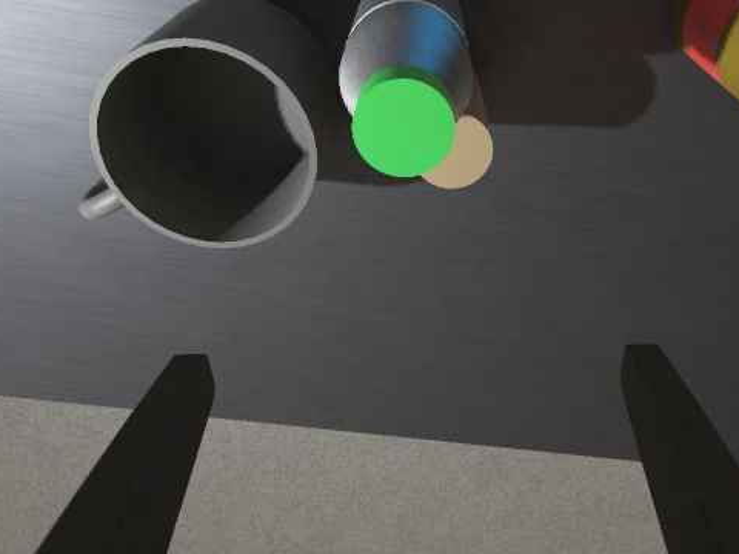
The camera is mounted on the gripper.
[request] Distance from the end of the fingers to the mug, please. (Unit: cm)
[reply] About 28 cm from the mug.
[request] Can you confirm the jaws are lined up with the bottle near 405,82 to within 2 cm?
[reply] yes
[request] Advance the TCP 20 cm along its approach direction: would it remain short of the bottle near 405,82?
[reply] no
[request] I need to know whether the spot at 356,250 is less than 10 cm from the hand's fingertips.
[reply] no
